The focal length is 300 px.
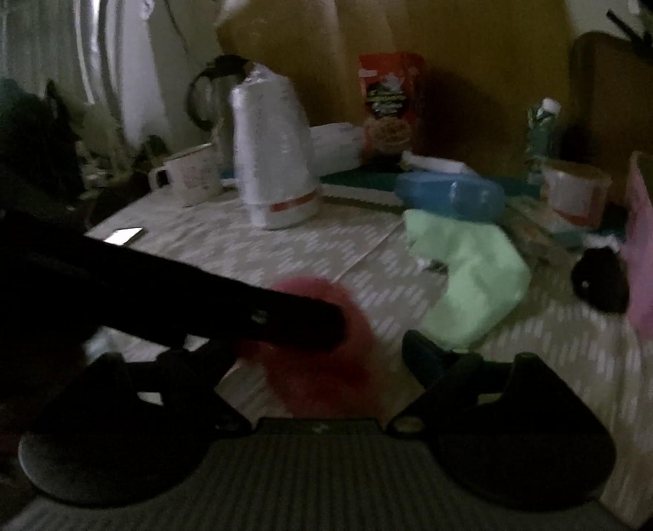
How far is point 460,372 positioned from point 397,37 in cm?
50.1

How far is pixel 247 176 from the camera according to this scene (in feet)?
0.945

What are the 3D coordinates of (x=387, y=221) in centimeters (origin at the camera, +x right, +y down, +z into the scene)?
(5.3, -4.0, 27.9)

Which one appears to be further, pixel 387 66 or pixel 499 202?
pixel 387 66

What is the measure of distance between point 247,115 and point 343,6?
345mm

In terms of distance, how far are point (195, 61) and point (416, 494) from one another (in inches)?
35.51

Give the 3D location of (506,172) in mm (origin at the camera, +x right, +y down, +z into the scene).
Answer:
(259, -134, 381)

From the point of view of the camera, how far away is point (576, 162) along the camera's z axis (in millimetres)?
309

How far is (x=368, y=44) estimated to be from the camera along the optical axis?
1.347ft

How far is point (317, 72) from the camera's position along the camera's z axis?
1.574 ft

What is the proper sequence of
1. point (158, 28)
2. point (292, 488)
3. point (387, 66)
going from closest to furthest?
point (292, 488)
point (387, 66)
point (158, 28)

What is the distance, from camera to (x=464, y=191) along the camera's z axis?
184mm

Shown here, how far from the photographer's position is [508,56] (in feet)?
1.013

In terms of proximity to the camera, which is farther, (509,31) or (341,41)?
(341,41)

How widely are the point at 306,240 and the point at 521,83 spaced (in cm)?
38.2

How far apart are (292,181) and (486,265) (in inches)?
8.25

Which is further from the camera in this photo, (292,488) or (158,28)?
(158,28)

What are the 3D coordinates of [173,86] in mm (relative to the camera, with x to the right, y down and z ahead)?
(-409, -460, 618)

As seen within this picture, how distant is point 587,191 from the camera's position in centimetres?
18.3

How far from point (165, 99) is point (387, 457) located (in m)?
0.844

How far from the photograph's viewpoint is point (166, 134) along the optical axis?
25.97 inches

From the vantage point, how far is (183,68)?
24.77 inches

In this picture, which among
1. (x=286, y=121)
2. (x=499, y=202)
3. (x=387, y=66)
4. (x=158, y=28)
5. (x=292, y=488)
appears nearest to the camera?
(x=292, y=488)
